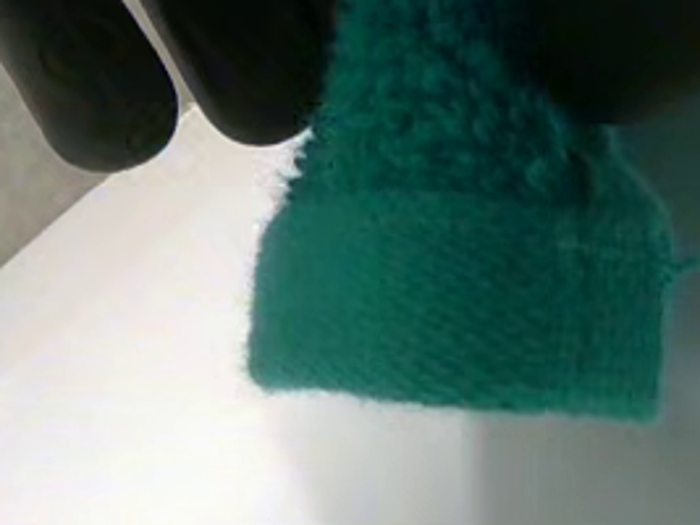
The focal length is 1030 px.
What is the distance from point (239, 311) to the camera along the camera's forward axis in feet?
1.424

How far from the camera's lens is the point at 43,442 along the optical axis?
46.2 centimetres

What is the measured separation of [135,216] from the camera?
599mm

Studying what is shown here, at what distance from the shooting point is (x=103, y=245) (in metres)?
0.598

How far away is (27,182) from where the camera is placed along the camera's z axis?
677mm

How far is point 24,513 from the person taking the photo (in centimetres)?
42.7

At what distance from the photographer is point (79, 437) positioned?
44.2 cm

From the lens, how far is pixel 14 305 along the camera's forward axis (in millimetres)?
618
